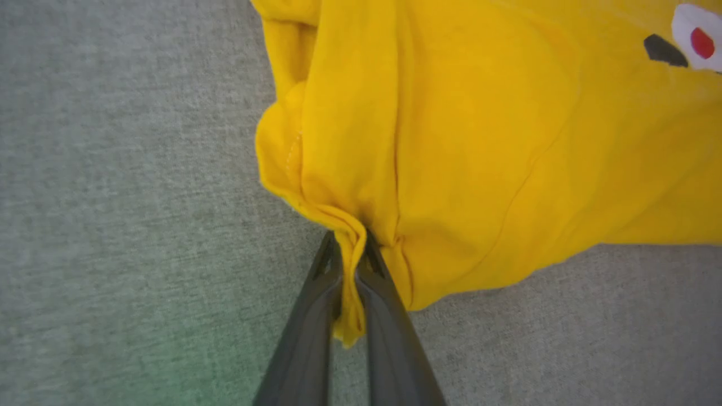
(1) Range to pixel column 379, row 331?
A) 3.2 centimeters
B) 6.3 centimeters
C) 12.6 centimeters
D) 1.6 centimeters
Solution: B
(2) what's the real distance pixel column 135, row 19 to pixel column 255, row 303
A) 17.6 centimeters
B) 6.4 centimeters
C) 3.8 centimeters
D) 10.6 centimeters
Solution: D
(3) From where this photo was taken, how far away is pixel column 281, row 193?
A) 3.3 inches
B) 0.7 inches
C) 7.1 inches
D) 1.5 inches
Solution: A
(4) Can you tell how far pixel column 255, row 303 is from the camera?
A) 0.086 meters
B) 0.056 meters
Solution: A
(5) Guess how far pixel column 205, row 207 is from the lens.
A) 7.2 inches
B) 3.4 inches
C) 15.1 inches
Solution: B
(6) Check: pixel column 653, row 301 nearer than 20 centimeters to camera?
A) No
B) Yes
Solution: B
